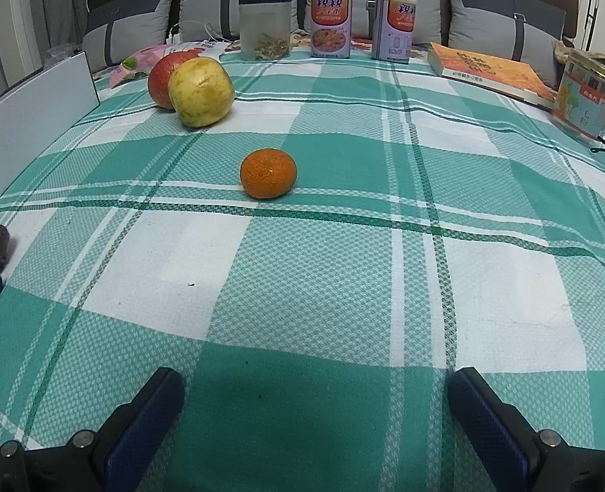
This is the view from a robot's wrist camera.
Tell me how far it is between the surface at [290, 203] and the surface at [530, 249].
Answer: 14.4 cm.
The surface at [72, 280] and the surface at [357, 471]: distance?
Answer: 17.1 cm.
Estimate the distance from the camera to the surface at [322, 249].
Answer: 15.1 cm.
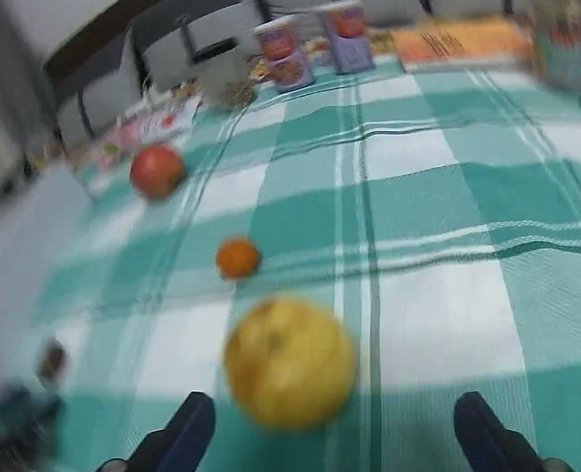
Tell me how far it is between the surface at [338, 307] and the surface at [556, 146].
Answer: 24.3 cm.
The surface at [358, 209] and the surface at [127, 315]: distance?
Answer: 20.9 cm.
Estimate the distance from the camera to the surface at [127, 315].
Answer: 27.0 cm.
